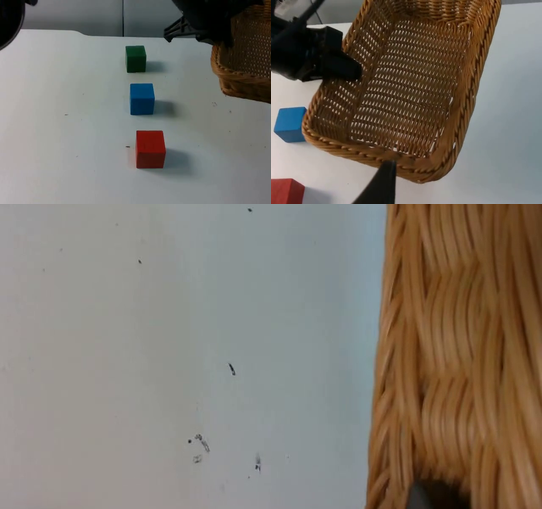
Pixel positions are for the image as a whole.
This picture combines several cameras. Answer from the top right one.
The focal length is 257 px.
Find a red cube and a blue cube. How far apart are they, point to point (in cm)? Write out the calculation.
Red cube: at (286, 191), depth ≈ 41.3 cm
Blue cube: at (290, 123), depth ≈ 47.8 cm
Difference in the image plane ≈ 10.6 cm
Depth difference = 47.8 − 41.3 = 6.5 cm
Distance = √(difference in the image plane² + depth difference²) = √(10.6² + 6.5²) = 12.4 cm
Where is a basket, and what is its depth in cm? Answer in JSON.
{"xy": [411, 97], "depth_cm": 39.5}
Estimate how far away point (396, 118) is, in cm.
37.9
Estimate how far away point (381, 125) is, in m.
0.375
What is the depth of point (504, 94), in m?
0.526
